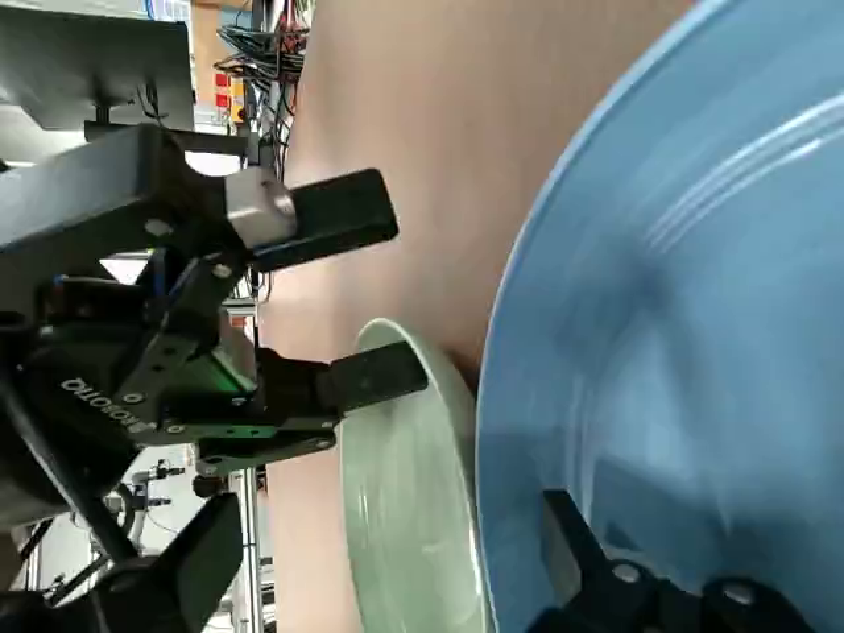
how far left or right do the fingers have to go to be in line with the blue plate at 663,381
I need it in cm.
6.6 centimetres right
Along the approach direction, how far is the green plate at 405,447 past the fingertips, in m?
0.131 metres
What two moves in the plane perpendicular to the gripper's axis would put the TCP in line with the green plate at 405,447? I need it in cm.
0.2 centimetres left, 3.4 centimetres down
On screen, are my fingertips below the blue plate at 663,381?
yep
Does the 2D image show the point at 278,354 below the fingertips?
nope
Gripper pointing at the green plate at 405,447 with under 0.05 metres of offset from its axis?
yep
